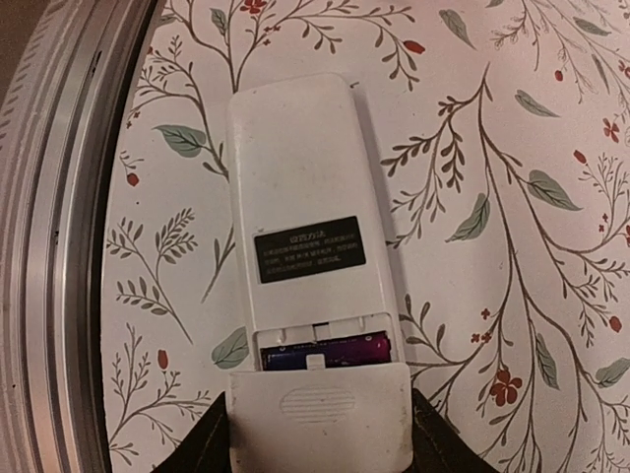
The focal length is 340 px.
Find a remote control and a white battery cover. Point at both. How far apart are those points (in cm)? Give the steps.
Remote control: pixel (306, 197), depth ≈ 11.9 cm
White battery cover: pixel (320, 415), depth ≈ 7.8 cm
Offset in the image plane ≈ 6.0 cm
Depth offset = 11.9 − 7.8 = 4.1 cm
Straight-line distance = √(offset in the image plane² + depth offset²) = √(6.0² + 4.1²) = 7.3 cm
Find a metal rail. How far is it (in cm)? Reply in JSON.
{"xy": [49, 247], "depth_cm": 14.9}
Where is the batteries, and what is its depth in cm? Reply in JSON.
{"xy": [330, 351], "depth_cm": 10.9}
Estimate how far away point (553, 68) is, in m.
0.138
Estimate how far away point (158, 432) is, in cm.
12.4
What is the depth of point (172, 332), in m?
0.133
